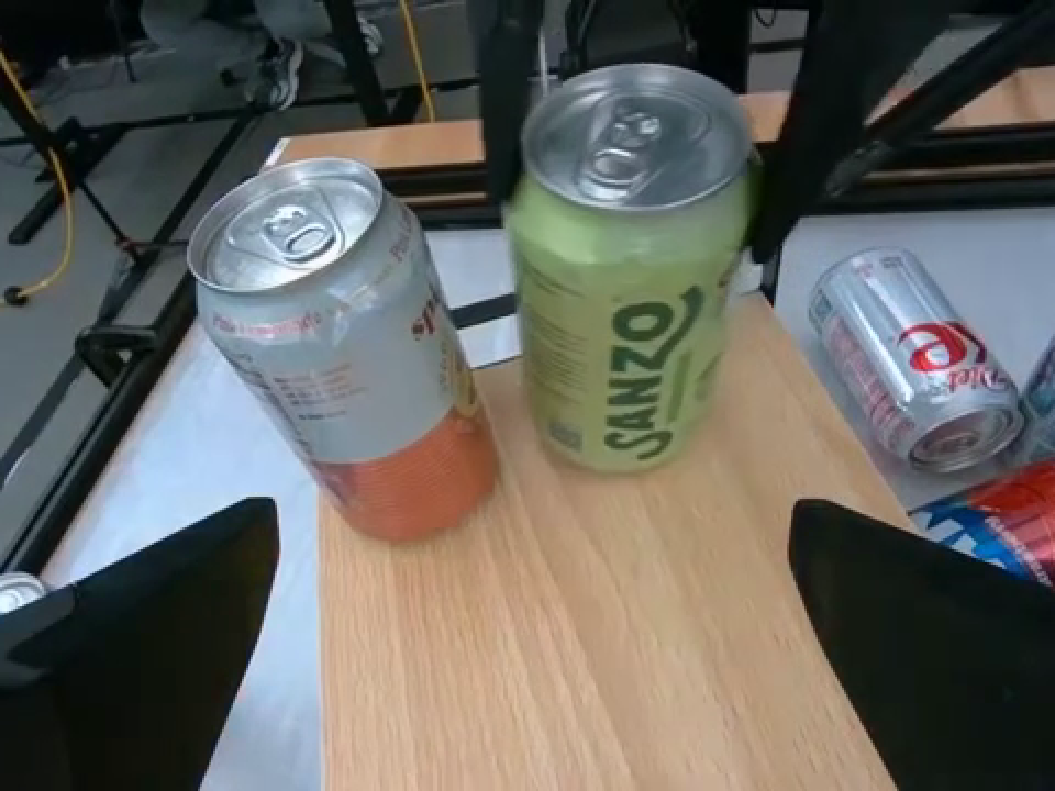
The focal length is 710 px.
Tell me the actual length of the green can.
A: 5.1 inches
B: 2.5 inches
C: 10.2 inches
A
the green can how wide
A: 2.3 inches
B: 4.1 inches
A
Estimate how far from the lens the green can is.
A: 14.6 inches
B: 6.9 inches
B
